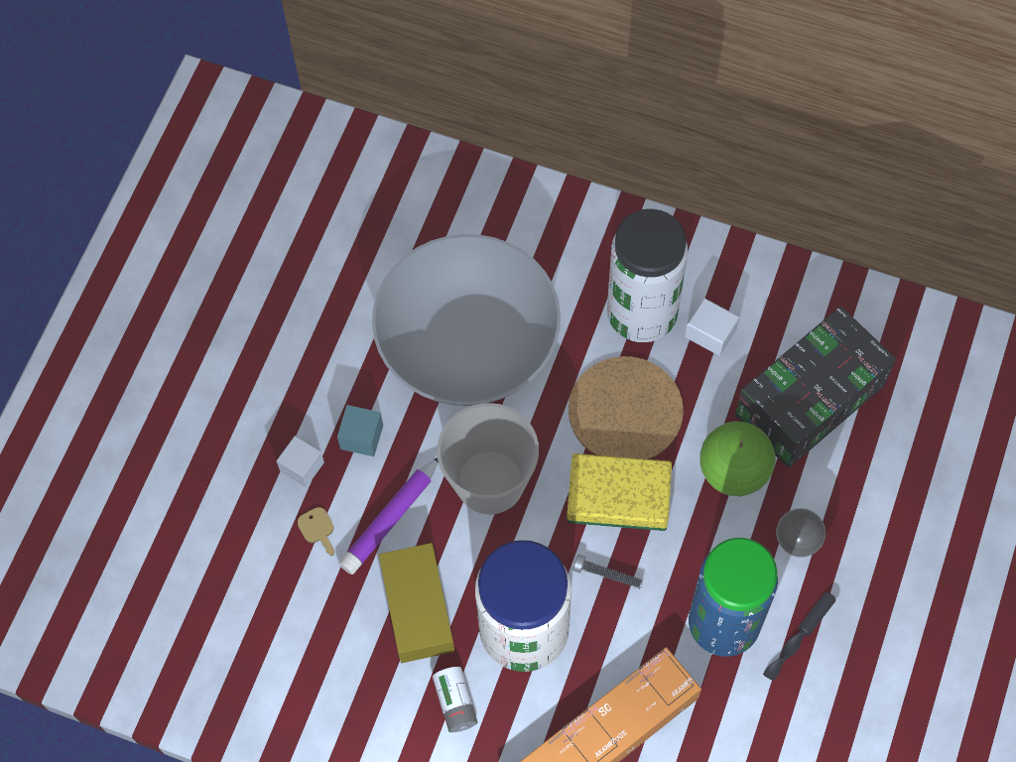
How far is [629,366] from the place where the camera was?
1717mm

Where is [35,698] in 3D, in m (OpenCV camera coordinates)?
(-0.409, 0.275, 1.608)

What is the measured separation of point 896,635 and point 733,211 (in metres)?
0.71

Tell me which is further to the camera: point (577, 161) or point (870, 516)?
point (577, 161)

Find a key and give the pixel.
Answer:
(317,528)

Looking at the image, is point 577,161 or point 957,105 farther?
point 577,161

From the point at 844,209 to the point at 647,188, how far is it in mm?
245

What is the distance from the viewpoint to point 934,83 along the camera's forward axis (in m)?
1.82

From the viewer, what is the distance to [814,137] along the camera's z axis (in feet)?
6.50

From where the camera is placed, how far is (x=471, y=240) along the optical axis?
172.1 centimetres

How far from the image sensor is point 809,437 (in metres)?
1.64

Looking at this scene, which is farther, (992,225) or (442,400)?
(992,225)

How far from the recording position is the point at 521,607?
1487mm

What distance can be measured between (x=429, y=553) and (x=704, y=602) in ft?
0.83

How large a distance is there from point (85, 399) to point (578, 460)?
46.0 centimetres

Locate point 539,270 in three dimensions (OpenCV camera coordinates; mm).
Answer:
(29, -101, 1705)

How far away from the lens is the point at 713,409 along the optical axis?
170.4cm

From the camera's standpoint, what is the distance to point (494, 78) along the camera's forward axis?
82.96 inches

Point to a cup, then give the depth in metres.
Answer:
(488, 455), 1.685 metres
